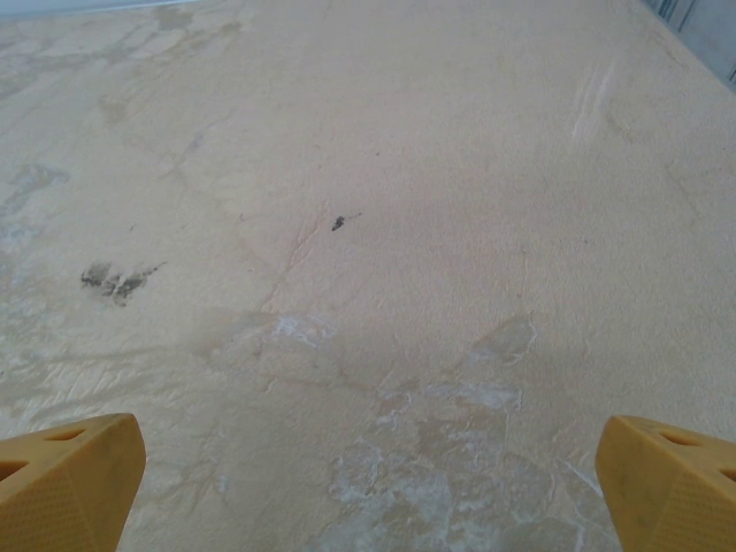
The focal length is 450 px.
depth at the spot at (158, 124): 256 mm
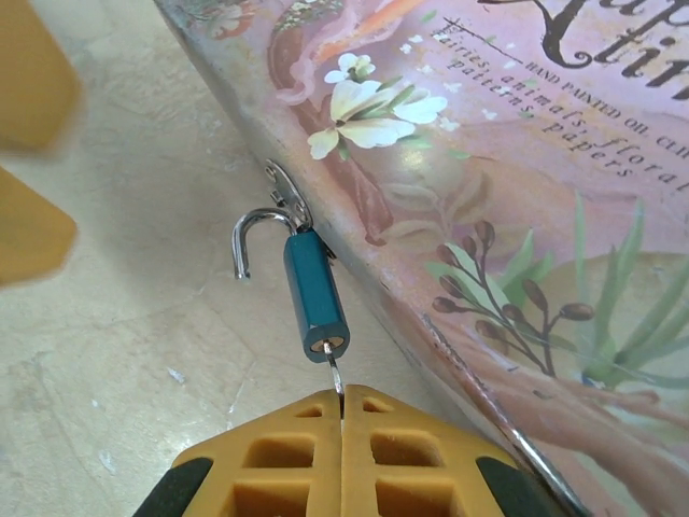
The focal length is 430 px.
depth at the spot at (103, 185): 240 mm
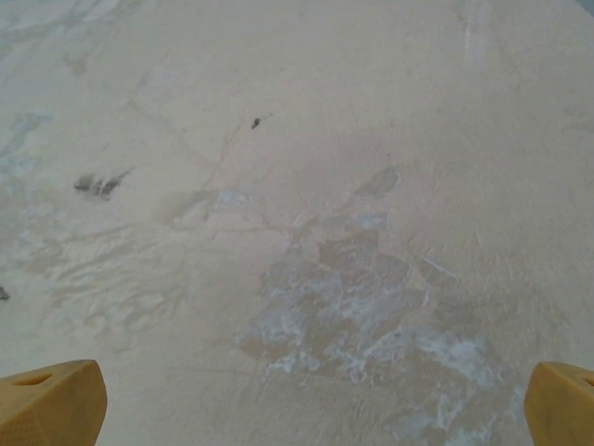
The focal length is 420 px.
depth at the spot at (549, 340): 158 mm
